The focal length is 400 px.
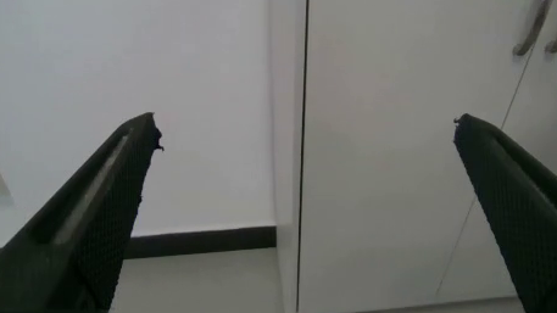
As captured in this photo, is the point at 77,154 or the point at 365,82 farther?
the point at 77,154

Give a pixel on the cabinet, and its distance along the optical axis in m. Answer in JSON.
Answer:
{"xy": [412, 161], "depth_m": 0.427}

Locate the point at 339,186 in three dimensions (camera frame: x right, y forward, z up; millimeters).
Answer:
(66, 435, -33)

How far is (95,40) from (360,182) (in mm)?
407

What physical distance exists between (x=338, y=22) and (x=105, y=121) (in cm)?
44.1

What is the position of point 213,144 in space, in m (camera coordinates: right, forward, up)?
(-0.108, 0.668, 0.021)

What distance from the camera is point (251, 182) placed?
727 mm

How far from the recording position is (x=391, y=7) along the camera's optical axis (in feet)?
1.04

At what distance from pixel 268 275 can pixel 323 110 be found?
0.49m

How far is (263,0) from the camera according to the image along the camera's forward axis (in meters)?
0.54

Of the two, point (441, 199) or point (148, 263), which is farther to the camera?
point (148, 263)

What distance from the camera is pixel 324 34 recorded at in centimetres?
32.1

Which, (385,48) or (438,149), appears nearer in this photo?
(385,48)

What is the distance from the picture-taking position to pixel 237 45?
22.61 inches

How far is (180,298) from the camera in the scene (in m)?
0.74

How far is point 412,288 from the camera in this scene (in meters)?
0.60

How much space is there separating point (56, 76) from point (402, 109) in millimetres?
483

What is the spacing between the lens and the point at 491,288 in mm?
637
